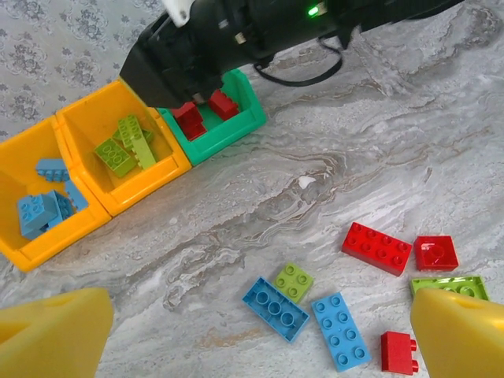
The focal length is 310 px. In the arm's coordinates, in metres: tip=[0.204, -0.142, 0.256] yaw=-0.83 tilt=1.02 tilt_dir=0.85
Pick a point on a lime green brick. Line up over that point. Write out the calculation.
Lime green brick: at (293, 281)
Going straight down, the gripper lands at: (305, 360)
Gap right in the image ≈ -0.006 m
Gap up in the image ≈ 0.072 m
Image right, in the arm's axes = (cos(yaw), sin(yaw)) = (cos(-0.83), sin(-0.83)) = (0.675, -0.738)
Image up, in the arm's axes = (-sin(yaw), cos(yaw)) = (0.738, 0.675)
Move = gap right × image right + gap up × image up = -0.006 × (0.675, -0.738) + 0.072 × (0.738, 0.675) = (0.049, 0.053) m
Goal = tip + move = (0.204, -0.142) + (0.049, 0.053) = (0.253, -0.089) m
Length of the move = √(0.049² + 0.053²) = 0.072 m
Already lined up (within 0.02 m)? 0.072 ≥ 0.02, so no
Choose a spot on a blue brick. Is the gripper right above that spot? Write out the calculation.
Blue brick: at (277, 310)
Going straight down, the gripper lands at: (305, 360)
Gap right in the image ≈ -0.023 m
Gap up in the image ≈ 0.044 m
Image right, in the arm's axes = (cos(yaw), sin(yaw)) = (cos(-0.83), sin(-0.83)) = (0.675, -0.738)
Image up, in the arm's axes = (-sin(yaw), cos(yaw)) = (0.738, 0.675)
Move = gap right × image right + gap up × image up = -0.023 × (0.675, -0.738) + 0.044 × (0.738, 0.675) = (0.017, 0.047) m
Goal = tip + move = (0.204, -0.142) + (0.017, 0.047) = (0.221, -0.095) m
Length of the move = √(0.017² + 0.047²) = 0.050 m
Lined up (within 0.02 m)? 0.050 ≥ 0.02, so no
